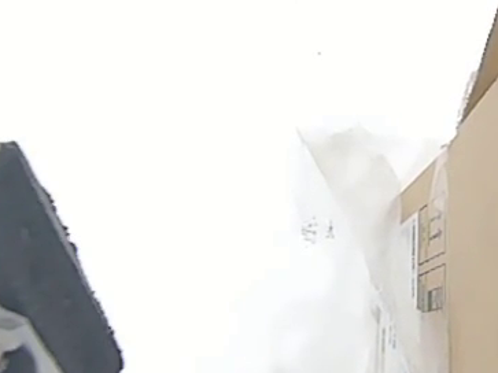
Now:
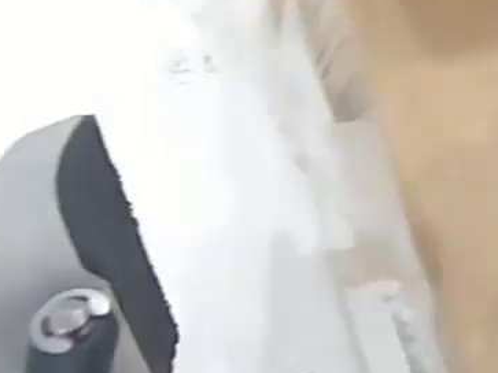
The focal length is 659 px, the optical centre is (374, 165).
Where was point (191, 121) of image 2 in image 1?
[306, 269]
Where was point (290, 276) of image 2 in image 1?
out of view
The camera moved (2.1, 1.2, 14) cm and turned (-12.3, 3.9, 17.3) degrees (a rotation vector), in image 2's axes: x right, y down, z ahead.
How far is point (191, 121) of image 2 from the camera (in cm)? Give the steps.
In image 1: (306, 269)
Lens distortion: small
Without the rotation = (306, 269) rotated by (12.3, -3.9, -17.3) degrees = (275, 151)
Parallax in x = 275 − 191 = 84 px
Pixels from centre = 275 − 374 = -99 px
Depth = (focal length × move right − pixels from centre × move ahead) ÷ parallax = (659 × 2.1 − (-99) × 14) ÷ 84 = (1383.9 − (-1386)) ÷ 84 = 2769.9 ÷ 84 = 33.0 cm
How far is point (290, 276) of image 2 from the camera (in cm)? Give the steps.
In image 1: out of view, so can't triangulate
Depth ≈ 32.9 cm
